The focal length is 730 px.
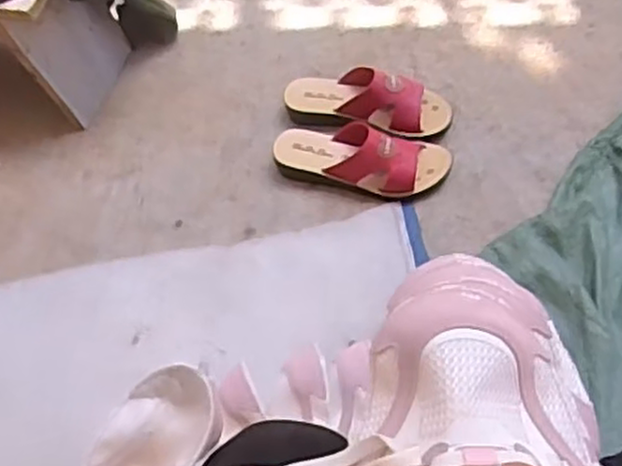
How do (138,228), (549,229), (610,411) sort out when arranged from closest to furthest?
1. (610,411)
2. (549,229)
3. (138,228)

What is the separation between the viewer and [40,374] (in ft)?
2.835

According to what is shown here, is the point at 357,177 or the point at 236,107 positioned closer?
the point at 357,177

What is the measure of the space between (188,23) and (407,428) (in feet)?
3.159

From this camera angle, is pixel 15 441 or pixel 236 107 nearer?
pixel 15 441

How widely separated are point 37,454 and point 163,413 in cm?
41.2

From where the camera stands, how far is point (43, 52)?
3.257ft

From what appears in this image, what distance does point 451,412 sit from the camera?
0.337m

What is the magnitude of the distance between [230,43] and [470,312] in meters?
0.873

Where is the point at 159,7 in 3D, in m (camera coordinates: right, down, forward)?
(-0.234, -0.348, 1.139)

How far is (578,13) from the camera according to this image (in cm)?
112.7

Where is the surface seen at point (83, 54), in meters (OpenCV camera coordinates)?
(-0.324, -0.255, 1.057)

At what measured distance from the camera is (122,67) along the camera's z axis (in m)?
1.135

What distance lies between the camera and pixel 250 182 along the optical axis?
3.263ft

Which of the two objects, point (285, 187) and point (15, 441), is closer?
point (15, 441)

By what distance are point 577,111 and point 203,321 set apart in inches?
23.25

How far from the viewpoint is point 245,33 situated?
116.1 cm

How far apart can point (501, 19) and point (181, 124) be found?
51.9 cm

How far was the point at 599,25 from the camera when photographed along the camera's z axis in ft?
3.642

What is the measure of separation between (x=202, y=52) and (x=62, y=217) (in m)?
0.340

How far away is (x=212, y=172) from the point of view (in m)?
1.009

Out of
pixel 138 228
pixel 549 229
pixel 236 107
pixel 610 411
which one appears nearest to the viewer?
pixel 610 411

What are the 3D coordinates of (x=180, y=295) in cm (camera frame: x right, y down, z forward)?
(-15.9, 7.6, 90.3)
